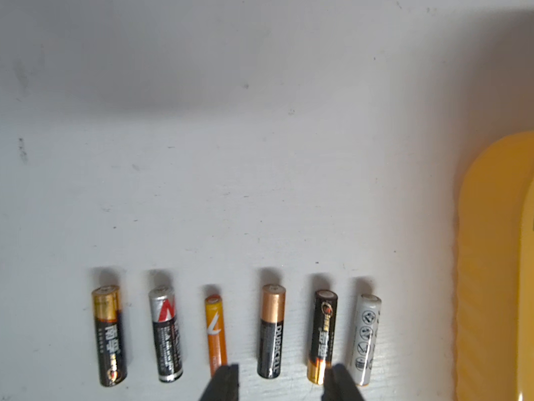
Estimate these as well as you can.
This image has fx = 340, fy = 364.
- Okay so which is closer to the fingers, the orange battery at 213,302 or the slim dark battery at 106,302? Format: JSON
- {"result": "orange battery"}
- How far does the hand need to go straight ahead to be even with the grey battery at 369,302 (centimeters)? Format: JSON
- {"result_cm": 8.6}
- How much do the fingers need to go left or right to get in line with the grey battery at 369,302 (centimeters)? Format: JSON Use signs: + is right.
- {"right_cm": 5.0}
